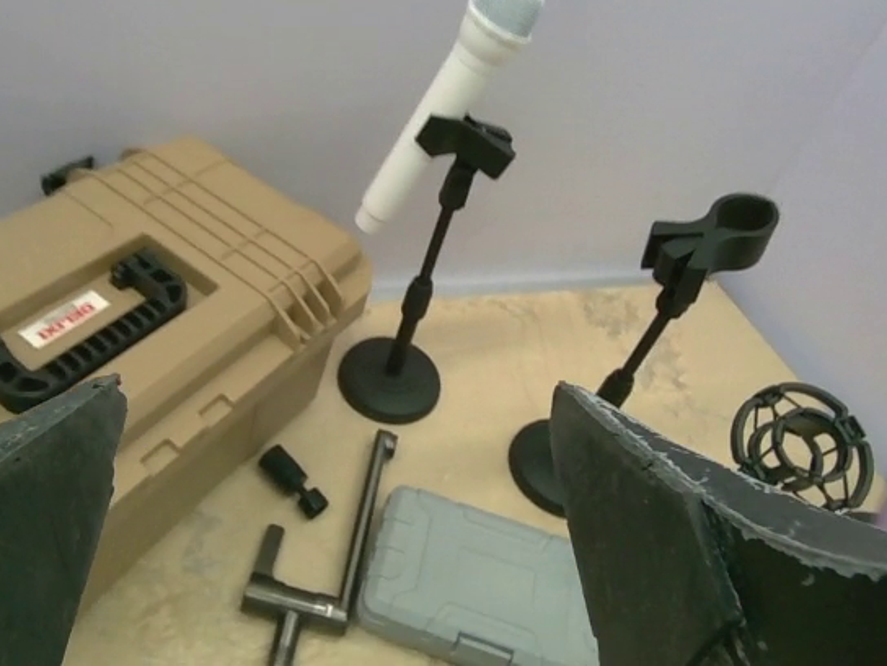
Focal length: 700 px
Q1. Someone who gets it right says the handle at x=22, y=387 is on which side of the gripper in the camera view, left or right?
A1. left

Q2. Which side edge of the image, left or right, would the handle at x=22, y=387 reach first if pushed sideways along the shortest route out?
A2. left

